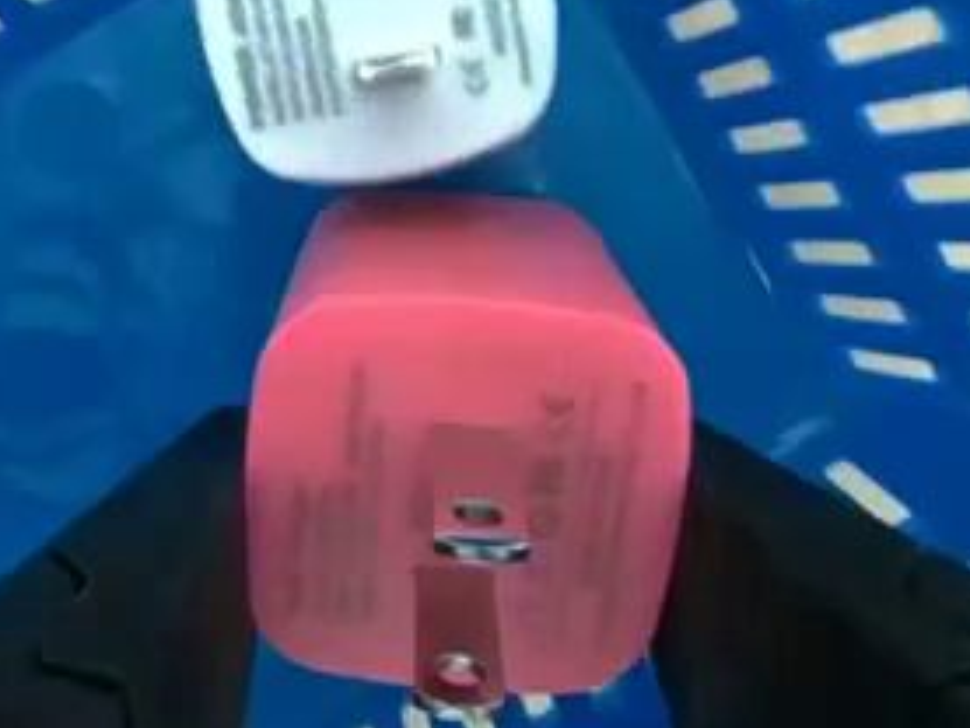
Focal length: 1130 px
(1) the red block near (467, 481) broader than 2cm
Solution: Yes.
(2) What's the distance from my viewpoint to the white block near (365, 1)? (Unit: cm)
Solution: Close to 9.1cm.
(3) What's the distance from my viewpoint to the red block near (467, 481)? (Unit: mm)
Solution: 87mm or so.
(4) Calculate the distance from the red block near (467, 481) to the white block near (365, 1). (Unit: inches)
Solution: Straight line: 1.5in.
